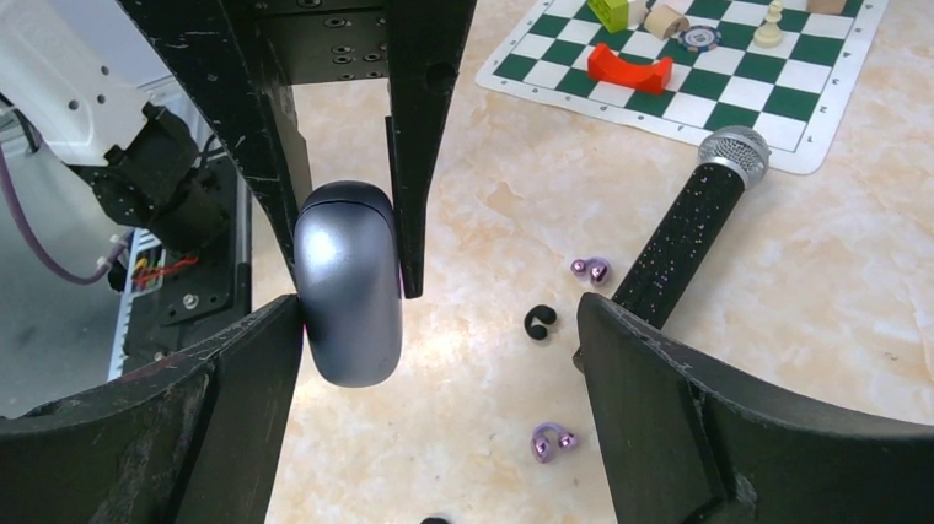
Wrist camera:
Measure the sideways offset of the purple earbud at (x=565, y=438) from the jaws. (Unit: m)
0.076 m to the right
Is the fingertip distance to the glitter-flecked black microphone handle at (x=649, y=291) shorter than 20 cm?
No
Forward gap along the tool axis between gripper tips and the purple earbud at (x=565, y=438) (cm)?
About 4.1 cm
